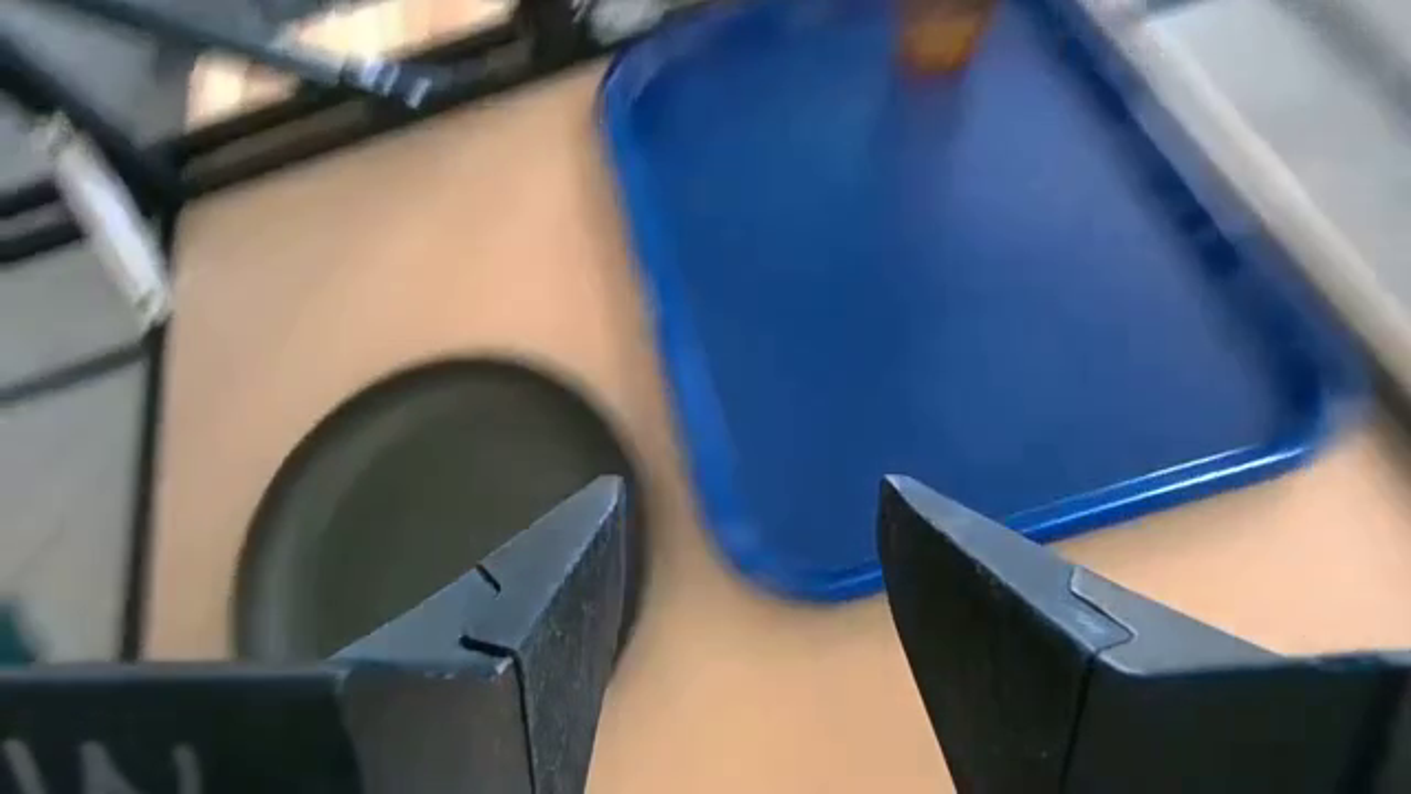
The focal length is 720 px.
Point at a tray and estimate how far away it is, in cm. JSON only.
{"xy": [966, 309], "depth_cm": 44.8}
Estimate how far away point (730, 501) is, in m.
0.417
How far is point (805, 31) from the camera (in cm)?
57.4
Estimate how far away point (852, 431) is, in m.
0.427
